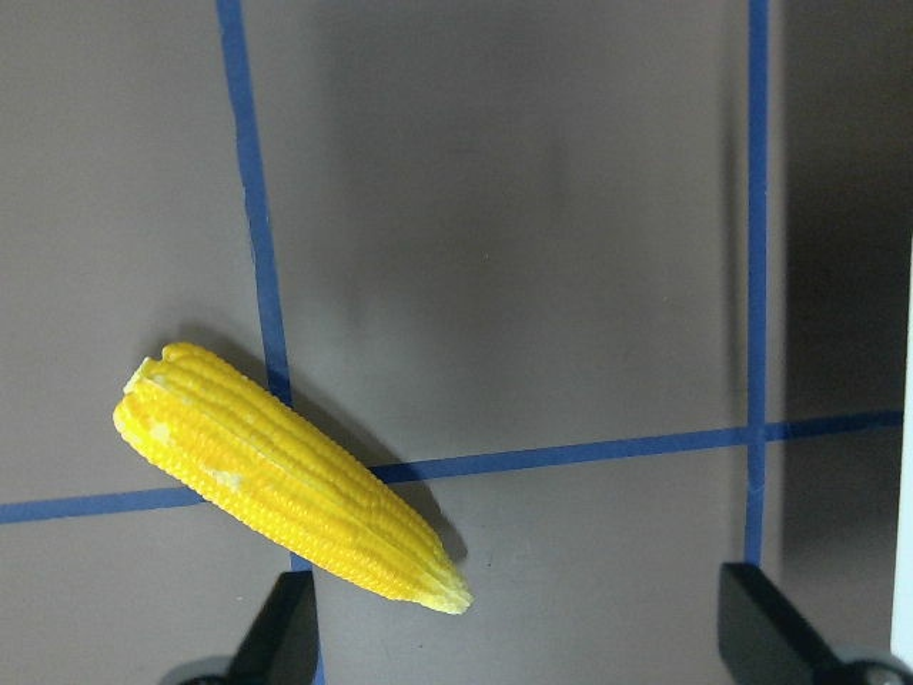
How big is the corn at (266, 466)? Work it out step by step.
Real size ≈ 18.5 cm
Opposite edges: (134, 374), (467, 607)
Apparent size = √((467 − 134)² + (607 − 374)²) = 406 px
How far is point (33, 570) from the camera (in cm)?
31.8
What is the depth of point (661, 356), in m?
0.337
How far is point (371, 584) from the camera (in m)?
0.300
